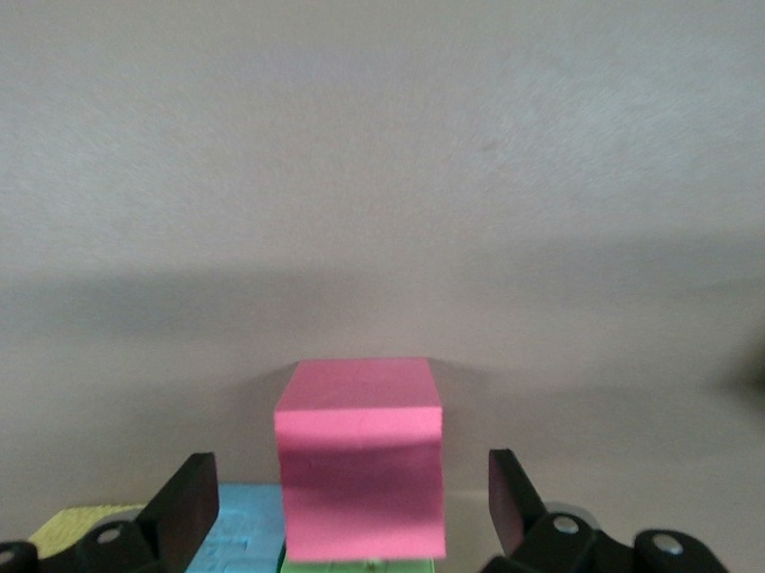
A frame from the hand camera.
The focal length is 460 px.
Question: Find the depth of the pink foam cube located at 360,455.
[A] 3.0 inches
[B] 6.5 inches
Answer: [B] 6.5 inches

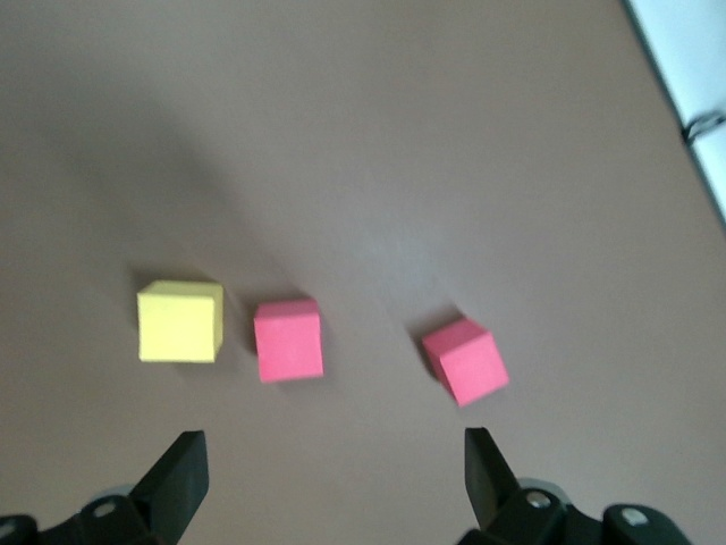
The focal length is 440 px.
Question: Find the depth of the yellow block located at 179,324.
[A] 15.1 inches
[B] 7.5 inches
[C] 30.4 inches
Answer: [A] 15.1 inches

